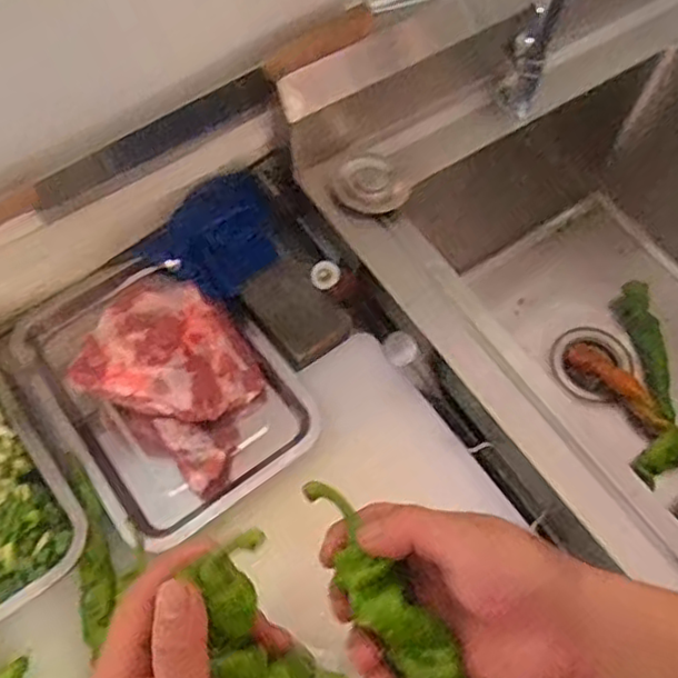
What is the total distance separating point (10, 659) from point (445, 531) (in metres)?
0.424

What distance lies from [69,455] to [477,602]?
1.476ft

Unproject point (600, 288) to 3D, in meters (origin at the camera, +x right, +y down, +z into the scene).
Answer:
(0.388, -0.075, 1.062)

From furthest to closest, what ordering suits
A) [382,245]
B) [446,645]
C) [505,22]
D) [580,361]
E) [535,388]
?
[580,361], [505,22], [382,245], [535,388], [446,645]

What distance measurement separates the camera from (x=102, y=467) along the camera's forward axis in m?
0.677

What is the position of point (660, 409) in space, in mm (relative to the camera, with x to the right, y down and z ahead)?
(426, 93, 947)

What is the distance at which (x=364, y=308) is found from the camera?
0.798 meters

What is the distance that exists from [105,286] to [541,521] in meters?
0.518

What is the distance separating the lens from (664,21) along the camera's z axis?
2.871ft

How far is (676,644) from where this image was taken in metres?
0.338

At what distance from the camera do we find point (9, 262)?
2.412 feet

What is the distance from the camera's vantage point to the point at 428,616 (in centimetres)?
37.7

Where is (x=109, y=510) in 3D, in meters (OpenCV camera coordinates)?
(-0.207, 0.155, 0.644)

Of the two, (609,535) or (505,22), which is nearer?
(609,535)

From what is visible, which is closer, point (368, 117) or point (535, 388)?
point (535, 388)

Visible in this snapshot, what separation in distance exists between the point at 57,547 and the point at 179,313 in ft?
0.757

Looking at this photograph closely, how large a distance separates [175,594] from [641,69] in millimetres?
920

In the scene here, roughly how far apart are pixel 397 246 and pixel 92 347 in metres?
0.318

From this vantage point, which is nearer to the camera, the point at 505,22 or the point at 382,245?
the point at 382,245

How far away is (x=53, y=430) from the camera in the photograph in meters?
0.679

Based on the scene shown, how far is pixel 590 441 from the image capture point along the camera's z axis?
64.9 centimetres

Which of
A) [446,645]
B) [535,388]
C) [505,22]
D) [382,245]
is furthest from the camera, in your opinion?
[505,22]

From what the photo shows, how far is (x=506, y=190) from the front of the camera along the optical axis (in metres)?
0.940
